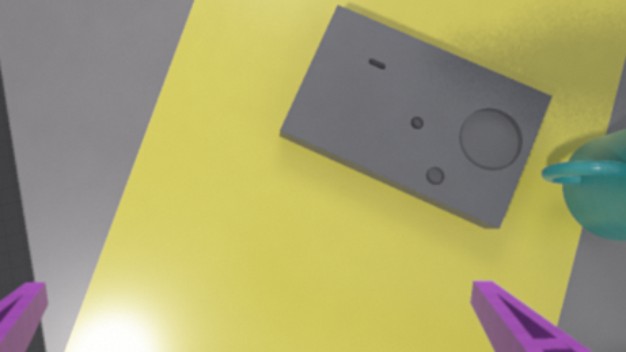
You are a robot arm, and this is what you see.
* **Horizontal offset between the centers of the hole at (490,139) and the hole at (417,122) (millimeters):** 57
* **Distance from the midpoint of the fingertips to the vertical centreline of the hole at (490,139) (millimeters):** 191
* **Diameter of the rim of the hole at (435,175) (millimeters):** 14
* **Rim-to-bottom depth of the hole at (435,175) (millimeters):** 8
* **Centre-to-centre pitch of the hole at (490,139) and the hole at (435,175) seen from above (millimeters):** 52
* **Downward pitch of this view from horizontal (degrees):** 83
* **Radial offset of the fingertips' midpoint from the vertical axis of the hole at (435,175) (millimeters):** 139
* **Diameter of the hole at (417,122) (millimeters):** 10
